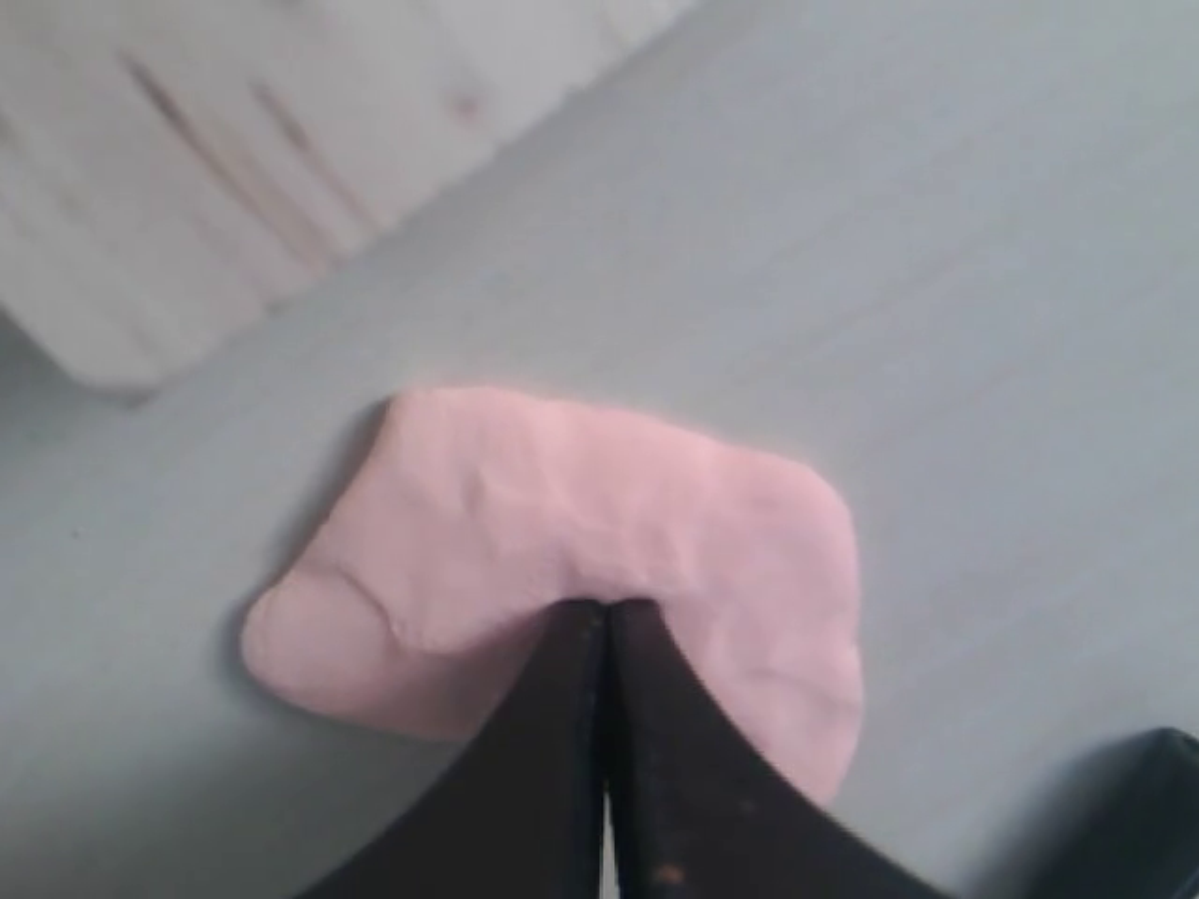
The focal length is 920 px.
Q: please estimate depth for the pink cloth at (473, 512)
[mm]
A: 112 mm
